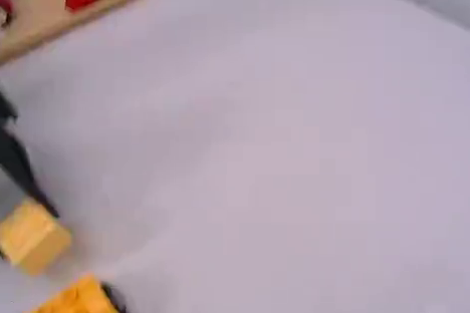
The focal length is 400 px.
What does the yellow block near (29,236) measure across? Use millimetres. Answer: Somewhere near 33 mm.
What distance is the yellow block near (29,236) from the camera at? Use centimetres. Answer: It's roughly 22.4 cm from the lens.
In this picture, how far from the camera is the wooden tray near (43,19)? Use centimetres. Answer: It's 44.0 cm away.
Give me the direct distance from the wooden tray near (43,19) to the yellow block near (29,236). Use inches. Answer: Close to 12.7 in.
